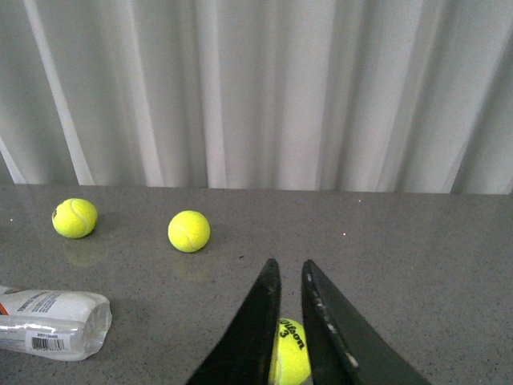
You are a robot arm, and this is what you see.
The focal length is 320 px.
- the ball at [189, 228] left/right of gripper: left
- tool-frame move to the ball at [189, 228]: left: 11.4 cm / down: 22.2 cm / forward: 32.9 cm
